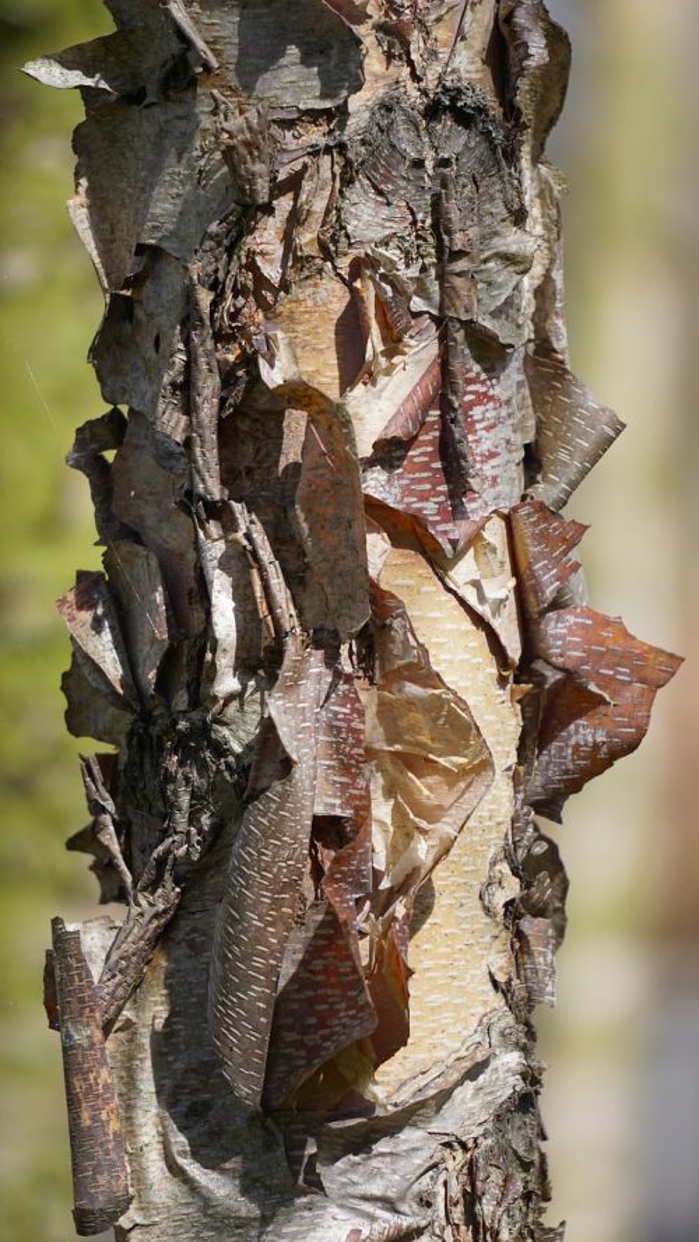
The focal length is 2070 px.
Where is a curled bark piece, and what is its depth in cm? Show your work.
Pixel: (88, 1093)
Edge pixels: (60, 919), (105, 1227)
Apparent span = sqrt((105 - 60)^2 + (1227 - 919)^2) = 311 px
Physical span: about 8.3 cm
Depth = focal length * physical span / apparent span = 2070 * 8.3 / 311 = 55.2 cm
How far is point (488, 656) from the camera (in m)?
0.585
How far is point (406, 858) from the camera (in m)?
0.558
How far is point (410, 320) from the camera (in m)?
0.562
